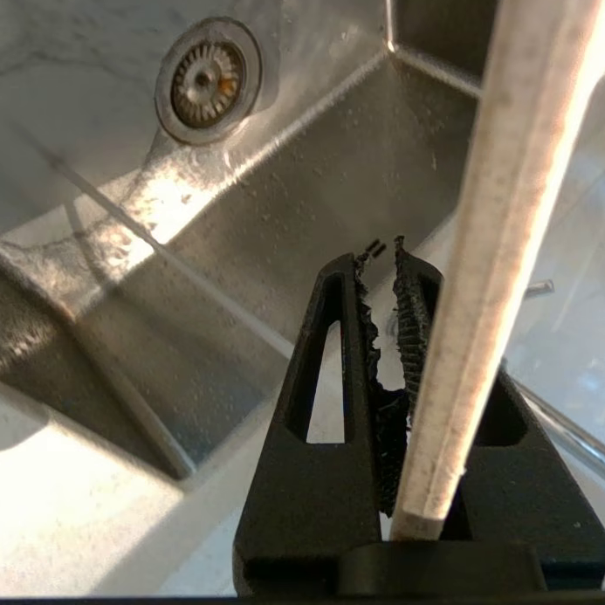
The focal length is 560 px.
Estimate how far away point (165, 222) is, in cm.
55.3
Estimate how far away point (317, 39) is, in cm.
57.8
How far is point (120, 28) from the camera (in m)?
0.43
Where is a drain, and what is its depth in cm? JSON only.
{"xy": [208, 82], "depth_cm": 51.6}
